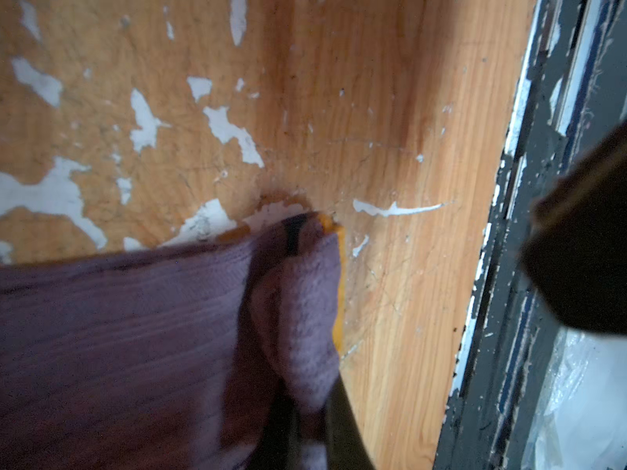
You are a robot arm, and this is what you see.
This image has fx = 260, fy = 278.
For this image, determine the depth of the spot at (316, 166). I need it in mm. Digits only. 96
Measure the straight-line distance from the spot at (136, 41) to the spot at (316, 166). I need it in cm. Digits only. 6
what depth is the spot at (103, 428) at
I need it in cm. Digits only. 8
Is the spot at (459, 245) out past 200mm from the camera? No
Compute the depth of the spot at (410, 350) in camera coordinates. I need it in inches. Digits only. 6
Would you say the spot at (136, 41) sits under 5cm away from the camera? No
